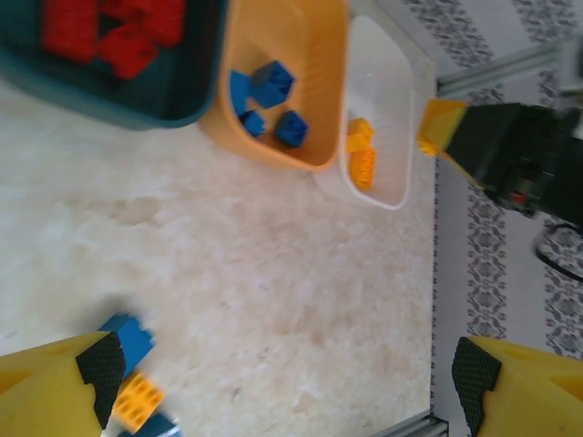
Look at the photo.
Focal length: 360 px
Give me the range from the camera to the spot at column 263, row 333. 15.9in.
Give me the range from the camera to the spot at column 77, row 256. 11.0in.
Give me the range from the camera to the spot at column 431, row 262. 27.8in.
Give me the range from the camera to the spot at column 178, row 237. 13.3in.
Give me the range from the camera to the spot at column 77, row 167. 11.1in.
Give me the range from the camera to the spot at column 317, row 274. 18.5in.
